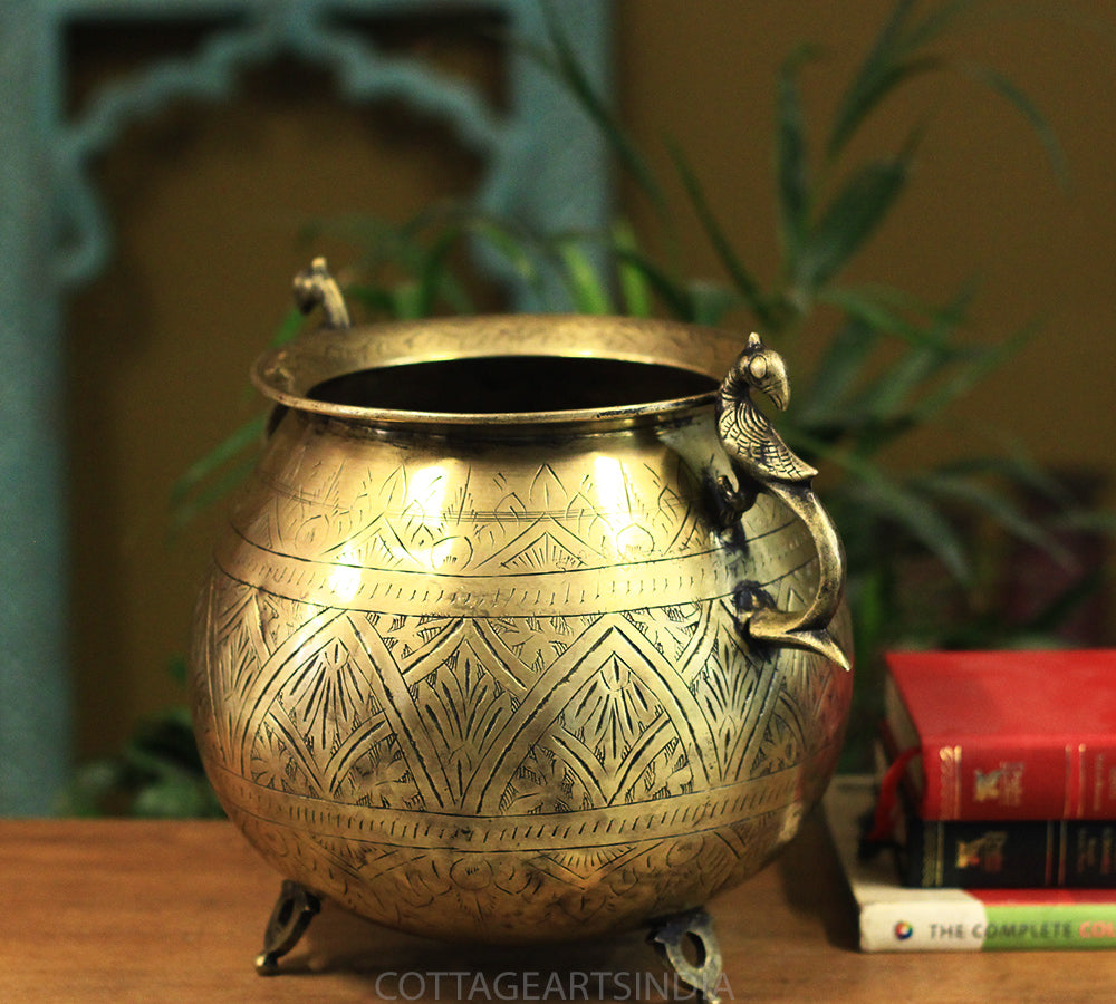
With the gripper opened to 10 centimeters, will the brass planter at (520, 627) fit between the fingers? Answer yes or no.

No.

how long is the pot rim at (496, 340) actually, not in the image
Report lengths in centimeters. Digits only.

19.2

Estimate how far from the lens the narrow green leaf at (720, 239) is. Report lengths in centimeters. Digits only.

115.6

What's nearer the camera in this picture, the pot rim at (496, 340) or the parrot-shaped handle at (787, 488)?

parrot-shaped handle

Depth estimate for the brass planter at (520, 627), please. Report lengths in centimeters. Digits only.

70.6

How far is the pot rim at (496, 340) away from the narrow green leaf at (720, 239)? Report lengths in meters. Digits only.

0.327

